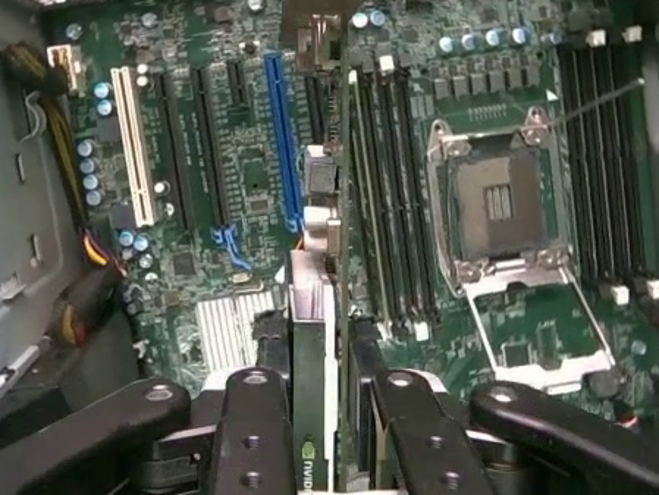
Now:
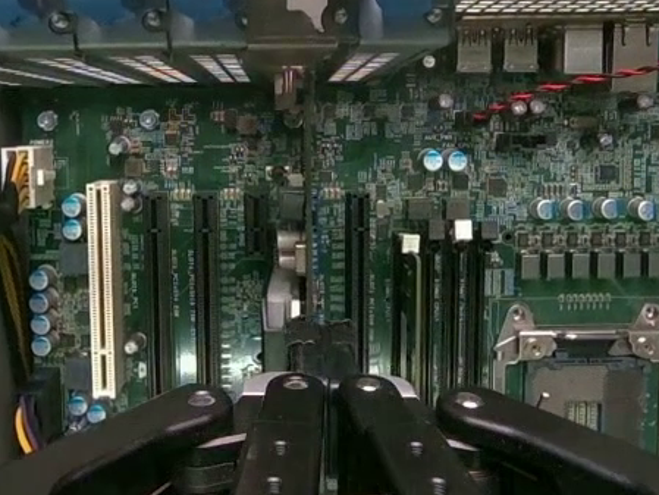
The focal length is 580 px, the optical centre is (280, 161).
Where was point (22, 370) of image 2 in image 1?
[80, 218]
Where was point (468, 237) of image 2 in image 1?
[391, 67]
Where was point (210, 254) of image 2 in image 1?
[208, 111]
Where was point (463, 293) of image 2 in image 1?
[396, 116]
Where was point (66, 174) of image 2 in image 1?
[93, 69]
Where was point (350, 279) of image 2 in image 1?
[313, 119]
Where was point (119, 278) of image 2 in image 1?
[144, 139]
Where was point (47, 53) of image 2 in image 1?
out of view
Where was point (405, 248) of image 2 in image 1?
[348, 82]
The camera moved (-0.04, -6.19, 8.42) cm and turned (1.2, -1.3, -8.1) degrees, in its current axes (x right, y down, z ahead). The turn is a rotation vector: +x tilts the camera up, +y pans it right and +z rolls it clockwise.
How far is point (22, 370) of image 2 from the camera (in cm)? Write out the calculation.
Match in image 1: (80, 218)
Lens distortion: small
Without the rotation = (80, 218) rotated by (-1.2, 1.3, 8.1) degrees = (87, 202)
Parallax in y = 202 - 370 = -168 px
Pixels from centre = 202 - 161 = 41 px
Depth = (focal length × move down - pixels from centre × move ahead) / parallax = (580 × (-6.19) - 41 × 8.42) / (-168) = (-3590.2 - 345.22) / (-168) = -3935.42 / (-168) = 23.4 cm
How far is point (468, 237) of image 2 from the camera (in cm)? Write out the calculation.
Match in image 1: (391, 67)
Lens distortion: small
Without the rotation = (391, 67) rotated by (-1.2, 1.3, 8.1) degrees = (416, 96)
Parallax in y = 96 - 237 = -141 px
Pixels from centre = 96 - 161 = -65 px
Depth = (focal length × move down - pixels from centre × move ahead) / parallax = (580 × (-6.19) - (-65) × 8.42) / (-141) = (-3590.2 - (-547.3)) / (-141) = -3042.9 / (-141) = 21.6 cm
